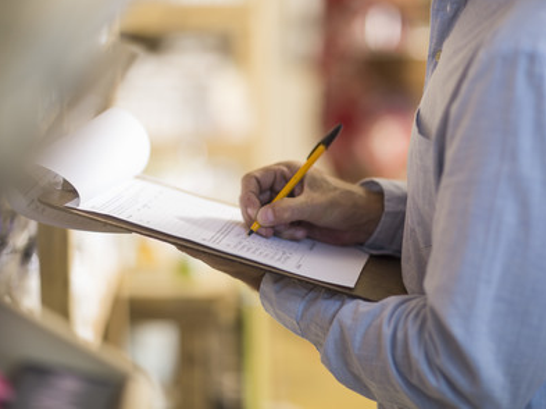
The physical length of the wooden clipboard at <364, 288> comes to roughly 31 cm.
